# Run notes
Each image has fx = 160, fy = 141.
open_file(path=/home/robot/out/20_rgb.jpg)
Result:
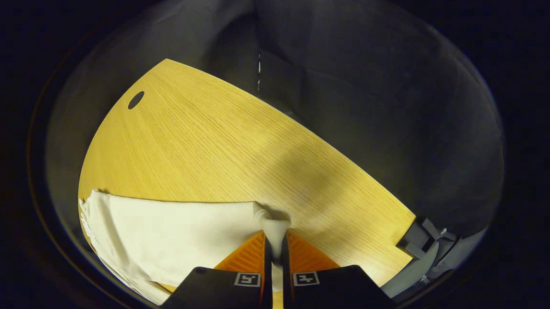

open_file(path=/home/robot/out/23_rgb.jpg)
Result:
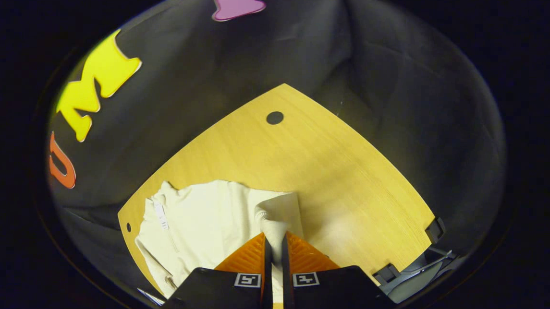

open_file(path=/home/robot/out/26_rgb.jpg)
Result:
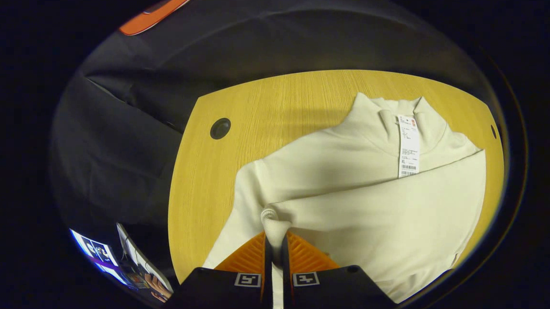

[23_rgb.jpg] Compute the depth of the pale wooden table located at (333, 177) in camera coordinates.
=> 33.8 centimetres
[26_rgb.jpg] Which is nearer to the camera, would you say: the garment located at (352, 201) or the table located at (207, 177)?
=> the garment
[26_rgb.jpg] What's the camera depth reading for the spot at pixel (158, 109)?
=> 46.8 centimetres
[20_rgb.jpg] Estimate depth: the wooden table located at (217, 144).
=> 17.4 centimetres
